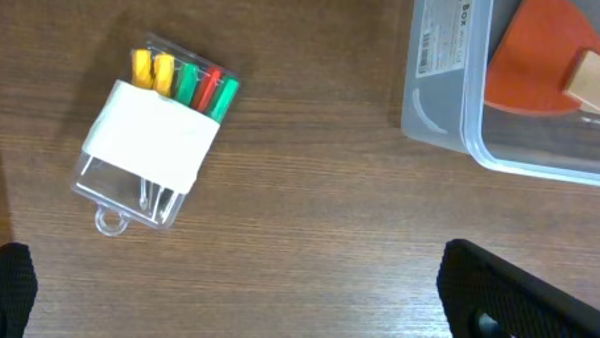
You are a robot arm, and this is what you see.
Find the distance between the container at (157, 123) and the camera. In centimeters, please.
26.2 centimeters.
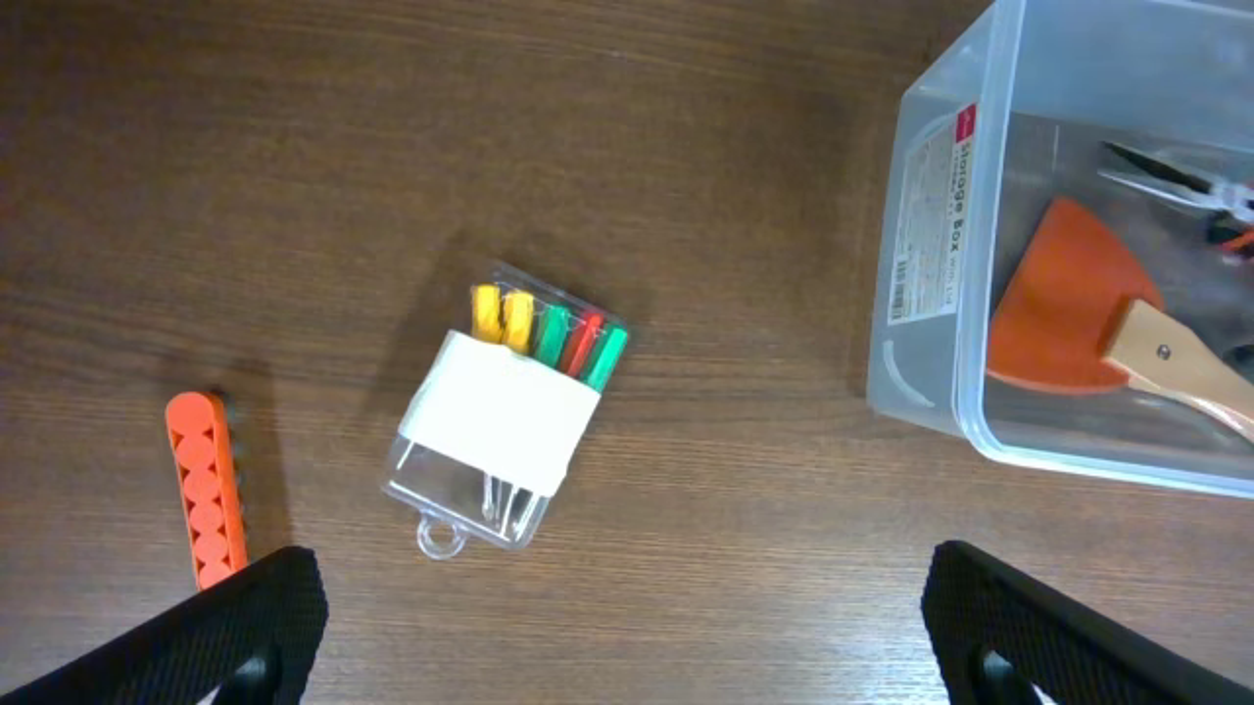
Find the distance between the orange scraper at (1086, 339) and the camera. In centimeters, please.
31.0 centimeters.
